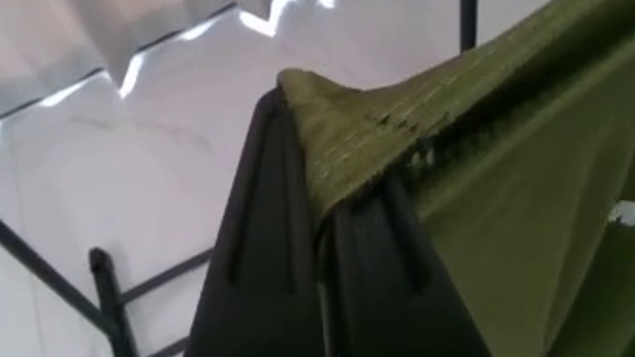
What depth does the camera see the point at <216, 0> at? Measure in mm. around 1538mm
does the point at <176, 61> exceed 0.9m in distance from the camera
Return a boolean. true
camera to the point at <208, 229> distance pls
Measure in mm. around 1197mm
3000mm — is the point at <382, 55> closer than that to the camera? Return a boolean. true
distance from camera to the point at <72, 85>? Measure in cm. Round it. around 152cm
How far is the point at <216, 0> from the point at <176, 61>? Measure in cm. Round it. around 19cm
